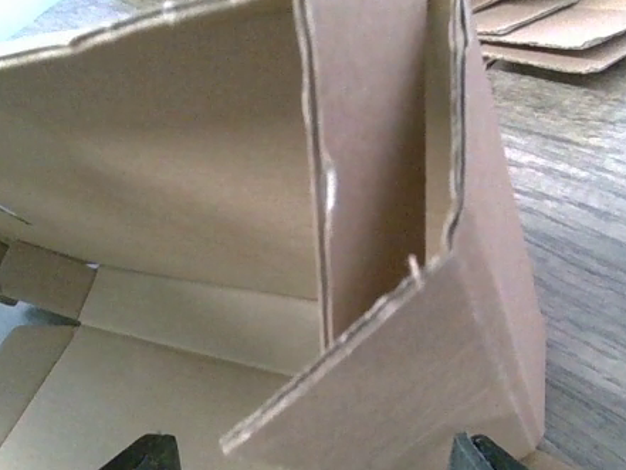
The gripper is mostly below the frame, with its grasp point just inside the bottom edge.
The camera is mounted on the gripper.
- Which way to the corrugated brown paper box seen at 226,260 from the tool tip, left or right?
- left
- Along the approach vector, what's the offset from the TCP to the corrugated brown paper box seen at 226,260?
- ~98 mm
